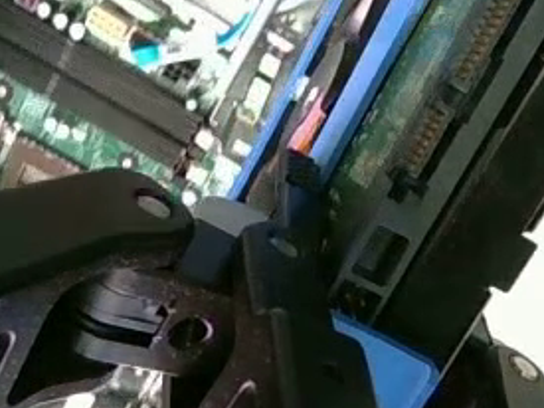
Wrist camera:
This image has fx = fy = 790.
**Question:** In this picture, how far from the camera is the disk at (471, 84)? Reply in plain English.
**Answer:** 11.7 cm or so.

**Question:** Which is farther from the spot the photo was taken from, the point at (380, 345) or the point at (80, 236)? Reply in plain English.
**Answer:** That's the point at (380, 345).

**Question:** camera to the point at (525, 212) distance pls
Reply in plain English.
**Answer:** Maybe 12.0 cm.

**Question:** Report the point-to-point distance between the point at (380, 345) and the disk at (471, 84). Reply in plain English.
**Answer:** Close to 4.1 cm.

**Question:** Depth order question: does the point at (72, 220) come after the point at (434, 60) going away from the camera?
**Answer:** no

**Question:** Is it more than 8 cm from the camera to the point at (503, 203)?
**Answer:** yes

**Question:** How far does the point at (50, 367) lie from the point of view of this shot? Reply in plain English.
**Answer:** That's 10.5 cm.

